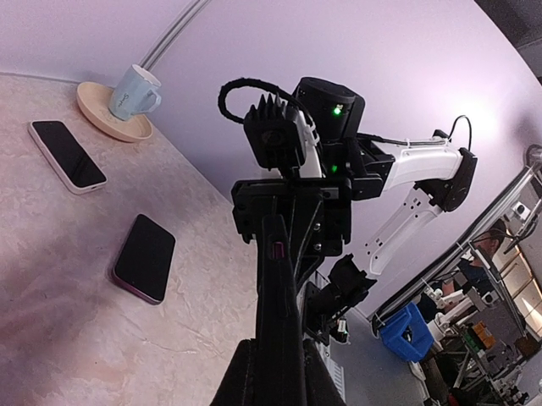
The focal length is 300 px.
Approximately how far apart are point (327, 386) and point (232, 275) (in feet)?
1.49

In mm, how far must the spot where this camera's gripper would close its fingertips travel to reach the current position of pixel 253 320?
377

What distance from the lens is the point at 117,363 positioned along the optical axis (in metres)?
0.23

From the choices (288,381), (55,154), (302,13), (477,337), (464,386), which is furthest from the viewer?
(477,337)

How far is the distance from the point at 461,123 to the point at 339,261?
513 mm

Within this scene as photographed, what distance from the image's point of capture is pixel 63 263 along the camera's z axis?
257 mm

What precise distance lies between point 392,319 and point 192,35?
3.356 ft

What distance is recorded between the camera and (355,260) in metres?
0.58

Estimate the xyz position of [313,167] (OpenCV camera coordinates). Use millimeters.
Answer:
(34, -30, 242)

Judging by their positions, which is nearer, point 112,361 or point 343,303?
point 112,361

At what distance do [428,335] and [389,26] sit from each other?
3.012 feet

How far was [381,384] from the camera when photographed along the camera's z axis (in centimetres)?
56.5

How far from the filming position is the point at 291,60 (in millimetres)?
724

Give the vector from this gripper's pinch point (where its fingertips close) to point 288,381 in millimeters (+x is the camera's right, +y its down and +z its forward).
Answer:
(3, -9, -33)

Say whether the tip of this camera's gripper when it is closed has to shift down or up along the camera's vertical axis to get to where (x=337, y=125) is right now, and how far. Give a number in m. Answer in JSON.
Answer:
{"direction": "up", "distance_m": 0.127}

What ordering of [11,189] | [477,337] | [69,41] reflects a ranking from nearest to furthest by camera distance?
[11,189]
[69,41]
[477,337]

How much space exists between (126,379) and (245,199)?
20.1cm

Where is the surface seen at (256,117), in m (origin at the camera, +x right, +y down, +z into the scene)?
(-0.010, -0.054, 0.183)

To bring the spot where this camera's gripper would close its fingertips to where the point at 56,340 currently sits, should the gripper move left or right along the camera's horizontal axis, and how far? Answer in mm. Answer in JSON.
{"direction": "left", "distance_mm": 188}

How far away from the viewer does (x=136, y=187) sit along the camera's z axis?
0.47 metres

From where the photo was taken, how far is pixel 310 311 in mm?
587

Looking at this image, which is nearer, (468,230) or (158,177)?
(158,177)

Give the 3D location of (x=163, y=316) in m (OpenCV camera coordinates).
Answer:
(-0.127, 0.133, 0.319)

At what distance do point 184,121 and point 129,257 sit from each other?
21.96 inches

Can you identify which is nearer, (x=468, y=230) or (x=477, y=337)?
(x=468, y=230)

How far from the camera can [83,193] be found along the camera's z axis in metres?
0.35

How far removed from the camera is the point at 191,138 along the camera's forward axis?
808mm
